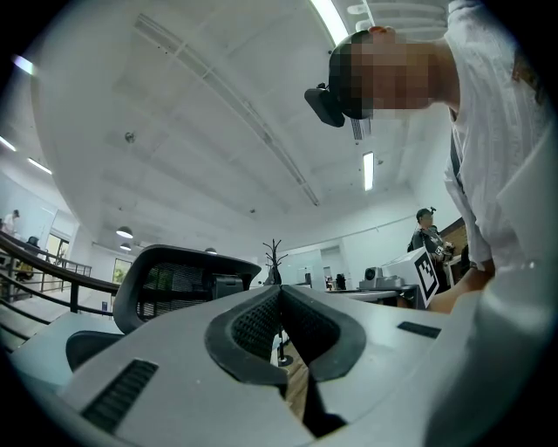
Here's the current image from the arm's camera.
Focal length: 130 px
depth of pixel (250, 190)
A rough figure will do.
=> 3.9 meters
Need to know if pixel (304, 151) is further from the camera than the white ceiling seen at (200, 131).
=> Yes
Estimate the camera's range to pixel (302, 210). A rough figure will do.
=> 4.8 meters
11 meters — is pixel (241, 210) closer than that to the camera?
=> Yes
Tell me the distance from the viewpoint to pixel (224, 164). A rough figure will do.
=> 3.0 meters
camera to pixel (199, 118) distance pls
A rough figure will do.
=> 1.9 meters
